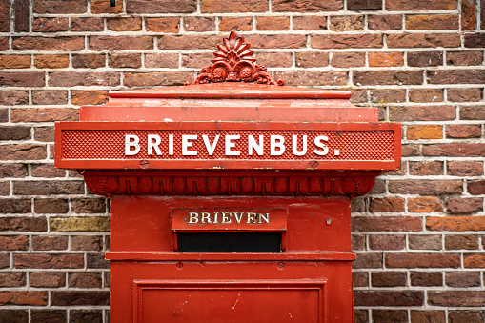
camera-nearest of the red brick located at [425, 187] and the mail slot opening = the mail slot opening
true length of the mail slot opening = 0.8 feet
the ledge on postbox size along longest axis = 2.4 feet
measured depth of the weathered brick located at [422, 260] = 5.7 feet
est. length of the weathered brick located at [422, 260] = 0.7 feet
